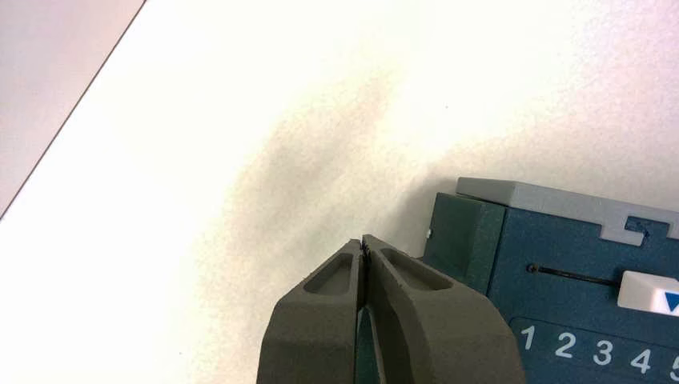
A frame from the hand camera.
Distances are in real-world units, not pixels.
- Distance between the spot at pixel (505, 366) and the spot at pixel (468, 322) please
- around 1.1 cm
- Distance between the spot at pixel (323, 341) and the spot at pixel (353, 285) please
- around 2.7 cm
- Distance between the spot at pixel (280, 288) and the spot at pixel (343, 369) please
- around 13.1 cm
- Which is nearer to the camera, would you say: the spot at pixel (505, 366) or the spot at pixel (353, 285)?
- the spot at pixel (505, 366)
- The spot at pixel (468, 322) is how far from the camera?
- around 7.3 cm
